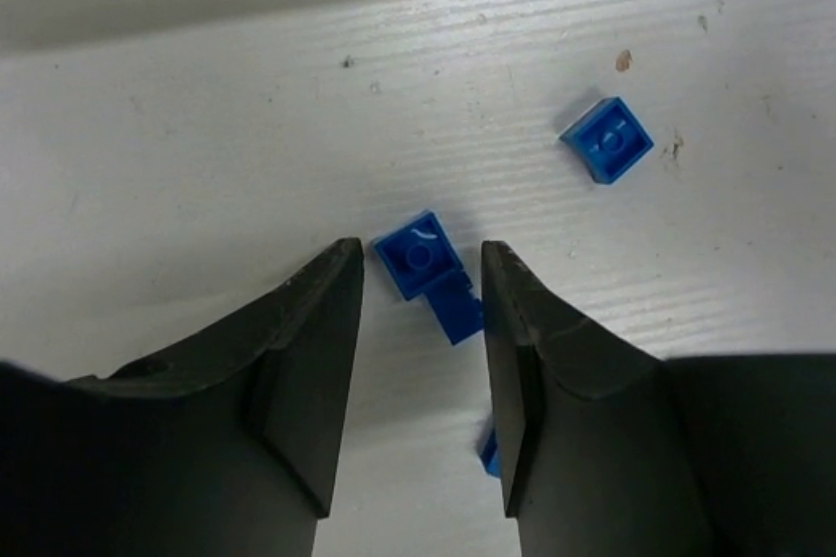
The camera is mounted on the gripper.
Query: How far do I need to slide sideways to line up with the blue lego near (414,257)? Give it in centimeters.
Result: left by 0.4
